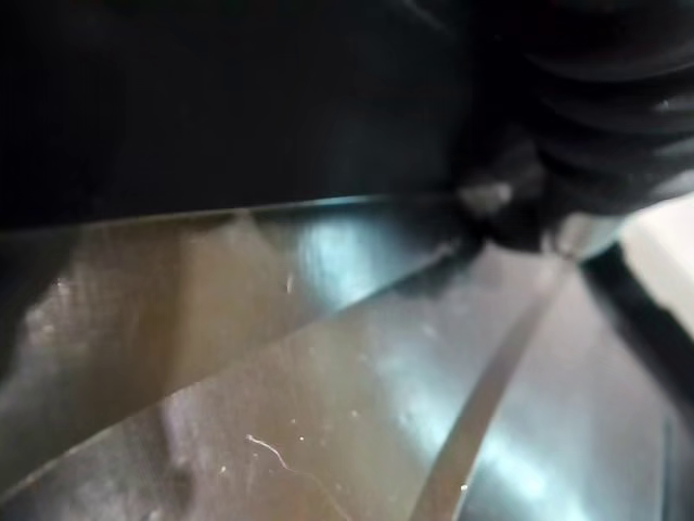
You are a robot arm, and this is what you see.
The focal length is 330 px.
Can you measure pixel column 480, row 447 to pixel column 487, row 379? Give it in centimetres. Straight line: 1.8 centimetres.
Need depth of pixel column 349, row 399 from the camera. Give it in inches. Looks like 2.4 inches.
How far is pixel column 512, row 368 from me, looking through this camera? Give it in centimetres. It's 9.2 centimetres away.
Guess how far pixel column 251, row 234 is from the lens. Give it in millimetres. The camera is 62 millimetres from pixel column 251, row 234.
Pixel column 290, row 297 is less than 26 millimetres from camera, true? no
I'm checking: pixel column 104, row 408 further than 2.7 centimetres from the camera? yes
